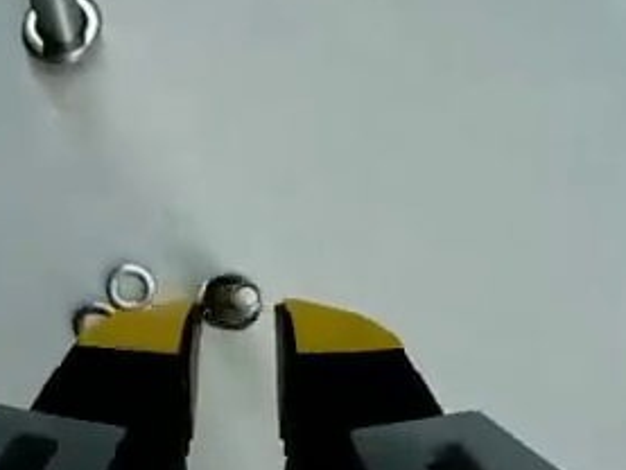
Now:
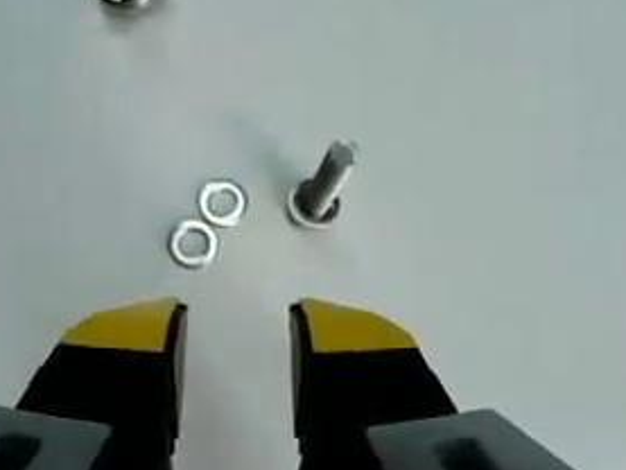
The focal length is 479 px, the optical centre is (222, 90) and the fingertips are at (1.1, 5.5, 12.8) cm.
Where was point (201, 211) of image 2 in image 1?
[111, 294]
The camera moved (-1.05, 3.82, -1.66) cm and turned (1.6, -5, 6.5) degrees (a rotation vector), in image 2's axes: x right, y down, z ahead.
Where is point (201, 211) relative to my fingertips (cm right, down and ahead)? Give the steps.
Match in image 1: (111, 294)
Lens distortion: too large to triangulate
Depth ≈ 18.3 cm
Right of the camera = (x - centre x) × depth / focal length = (201 - 222) × 18.3 / 479 = -0.8 cm
Down from the camera = (y - centre y) × depth / focal length = (211 - 90) × 18.3 / 479 = 4.6 cm
From the fingertips = (right, down, depth) - fingertips = (-0.8, 4.6, 18.3) - (1.1, 5.5, 12.8) = (-1.9, -0.9, 5.5) cm
Would closing now pinch that exact spot? no
